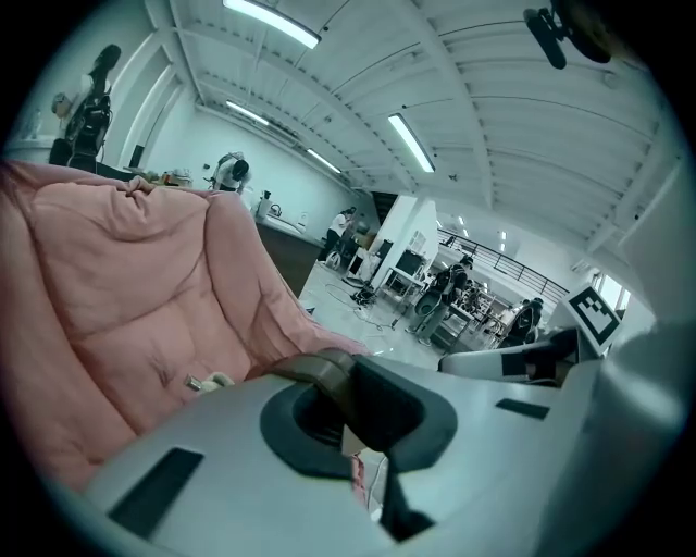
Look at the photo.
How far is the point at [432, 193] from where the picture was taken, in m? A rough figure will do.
3.2
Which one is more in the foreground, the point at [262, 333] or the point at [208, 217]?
point at [208, 217]
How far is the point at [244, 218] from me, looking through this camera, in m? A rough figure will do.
0.4
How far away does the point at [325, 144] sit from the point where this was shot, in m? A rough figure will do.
3.5
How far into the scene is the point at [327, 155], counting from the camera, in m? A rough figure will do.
3.8
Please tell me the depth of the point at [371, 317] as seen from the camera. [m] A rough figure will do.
2.4
